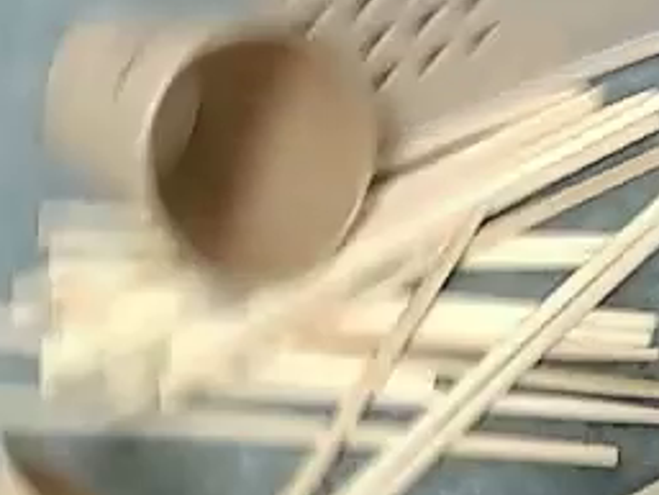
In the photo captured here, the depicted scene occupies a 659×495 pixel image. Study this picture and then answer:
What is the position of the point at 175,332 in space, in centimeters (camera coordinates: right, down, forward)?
(-4.8, 2.6, 36.4)

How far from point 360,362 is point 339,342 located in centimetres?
1.0

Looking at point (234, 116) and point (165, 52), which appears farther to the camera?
point (234, 116)

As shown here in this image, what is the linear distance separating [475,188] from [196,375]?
0.105 m

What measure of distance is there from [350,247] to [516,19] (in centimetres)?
8.6

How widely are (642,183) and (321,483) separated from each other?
0.139m

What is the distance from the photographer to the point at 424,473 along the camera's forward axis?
32.6cm

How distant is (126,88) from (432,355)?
114mm

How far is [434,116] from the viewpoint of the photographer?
0.383m

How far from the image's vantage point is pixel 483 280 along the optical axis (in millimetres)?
358

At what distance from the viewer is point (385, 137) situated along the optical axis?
0.381 meters

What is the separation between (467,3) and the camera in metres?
0.350

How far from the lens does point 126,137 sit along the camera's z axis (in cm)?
31.9

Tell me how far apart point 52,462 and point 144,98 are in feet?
0.397

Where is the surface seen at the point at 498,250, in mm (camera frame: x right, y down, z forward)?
(53, 1, 359)

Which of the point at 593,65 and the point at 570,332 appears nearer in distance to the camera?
the point at 570,332

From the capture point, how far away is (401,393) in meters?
0.339

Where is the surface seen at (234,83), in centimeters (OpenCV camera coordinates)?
(-2.9, -5.0, 36.8)

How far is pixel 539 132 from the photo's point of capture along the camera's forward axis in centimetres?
37.9

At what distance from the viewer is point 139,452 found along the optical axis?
35.5cm
